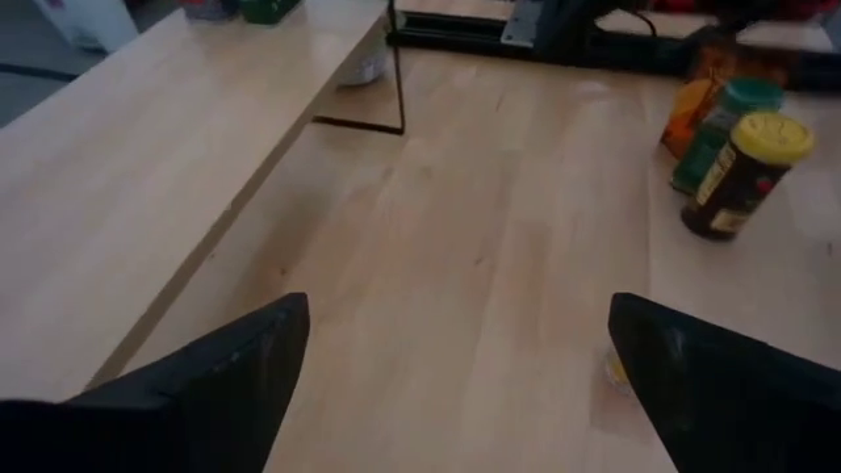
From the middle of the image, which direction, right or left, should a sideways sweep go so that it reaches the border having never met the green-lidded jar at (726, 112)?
left
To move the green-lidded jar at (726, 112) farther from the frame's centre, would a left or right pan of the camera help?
left
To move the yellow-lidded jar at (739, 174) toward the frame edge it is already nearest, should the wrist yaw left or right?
left
